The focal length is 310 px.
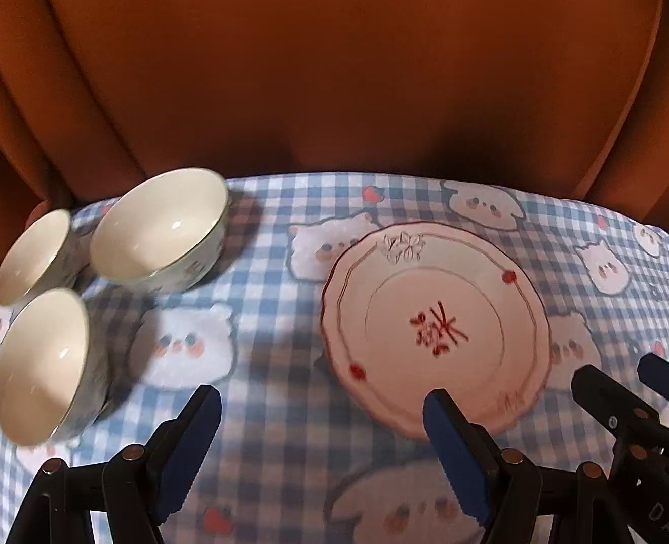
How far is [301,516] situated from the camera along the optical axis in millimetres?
151

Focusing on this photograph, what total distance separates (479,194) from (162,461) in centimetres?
37.1

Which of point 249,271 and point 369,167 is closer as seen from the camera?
point 249,271

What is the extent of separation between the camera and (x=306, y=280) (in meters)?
0.26

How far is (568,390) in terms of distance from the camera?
7.78 inches

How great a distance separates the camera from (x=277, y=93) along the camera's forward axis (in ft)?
0.88

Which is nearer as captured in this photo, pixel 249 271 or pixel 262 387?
pixel 262 387

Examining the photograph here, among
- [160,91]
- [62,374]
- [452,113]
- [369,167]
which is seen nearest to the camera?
[62,374]

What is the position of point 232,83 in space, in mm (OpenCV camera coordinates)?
(-95, -186, 251)

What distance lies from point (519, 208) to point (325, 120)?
24.4 cm

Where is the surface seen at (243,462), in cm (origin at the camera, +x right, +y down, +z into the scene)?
(-6.0, 12.4, 17.2)

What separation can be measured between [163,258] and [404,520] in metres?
0.28

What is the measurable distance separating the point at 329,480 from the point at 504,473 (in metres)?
0.14

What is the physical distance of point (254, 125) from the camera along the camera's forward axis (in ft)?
0.97

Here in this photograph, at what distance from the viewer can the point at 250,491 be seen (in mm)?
160

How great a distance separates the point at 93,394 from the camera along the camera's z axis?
0.15m

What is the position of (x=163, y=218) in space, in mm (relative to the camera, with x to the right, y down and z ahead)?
(-157, -53, 257)

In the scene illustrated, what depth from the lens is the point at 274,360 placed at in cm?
21.8

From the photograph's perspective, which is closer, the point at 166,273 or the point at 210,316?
the point at 166,273

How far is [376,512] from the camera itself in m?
0.15

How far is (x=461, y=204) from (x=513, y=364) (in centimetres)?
19.1

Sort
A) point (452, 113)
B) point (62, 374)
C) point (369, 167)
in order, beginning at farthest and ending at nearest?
point (369, 167) > point (452, 113) > point (62, 374)

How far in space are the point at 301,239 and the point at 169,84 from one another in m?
0.21
